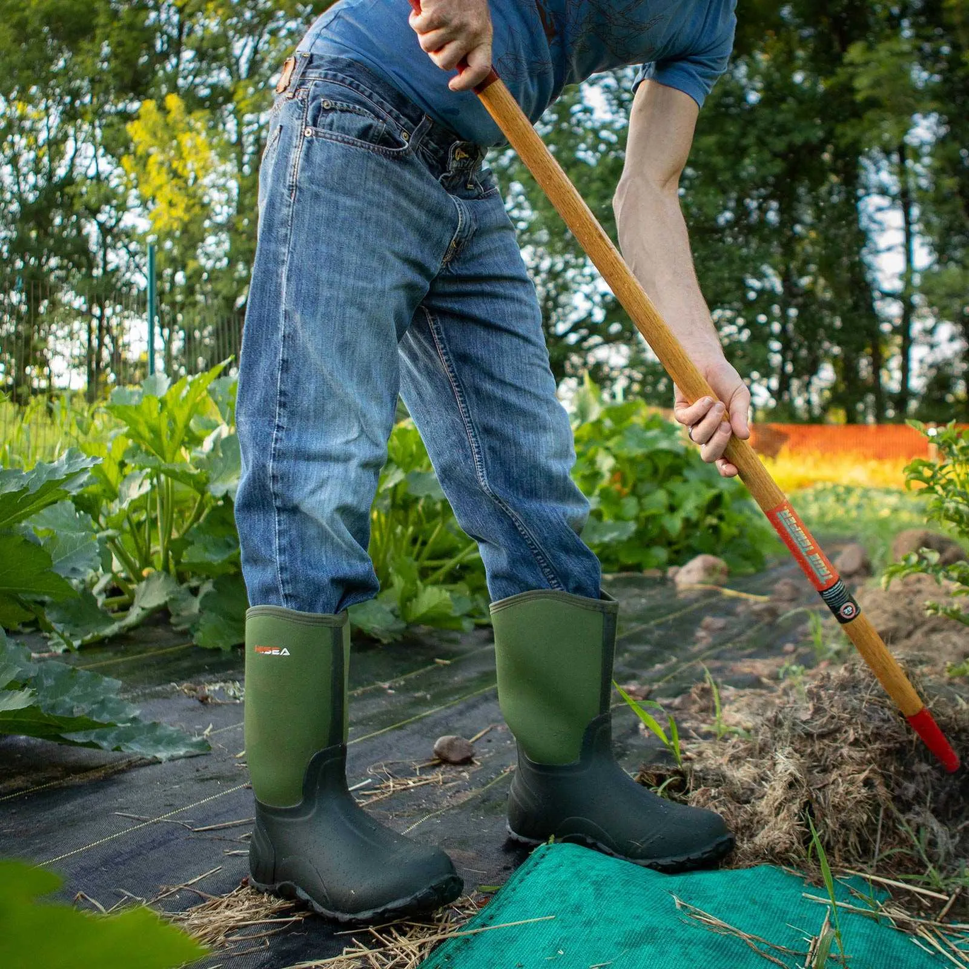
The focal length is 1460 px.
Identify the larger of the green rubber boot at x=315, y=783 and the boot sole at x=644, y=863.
green rubber boot
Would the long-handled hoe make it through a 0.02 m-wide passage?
No
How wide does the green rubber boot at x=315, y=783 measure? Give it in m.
0.12
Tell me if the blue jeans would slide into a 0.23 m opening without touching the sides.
No
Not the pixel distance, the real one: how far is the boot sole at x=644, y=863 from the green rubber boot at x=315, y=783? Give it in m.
0.47
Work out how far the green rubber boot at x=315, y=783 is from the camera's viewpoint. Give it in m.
1.84
